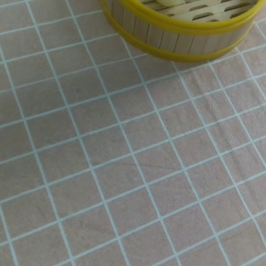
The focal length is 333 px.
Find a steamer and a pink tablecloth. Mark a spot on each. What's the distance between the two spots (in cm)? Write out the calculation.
Steamer: pixel (193, 41), depth ≈ 39.8 cm
Pink tablecloth: pixel (163, 155), depth ≈ 39.4 cm
Difference in the image plane ≈ 14.1 cm
Depth difference = 39.8 − 39.4 = 0.4 cm
Straight-line distance = √(difference in the image plane² + depth difference²) = √(14.1² + 0.4²) = 14.1 cm
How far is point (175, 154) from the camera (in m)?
0.398
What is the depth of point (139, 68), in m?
0.432
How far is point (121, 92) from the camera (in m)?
0.413
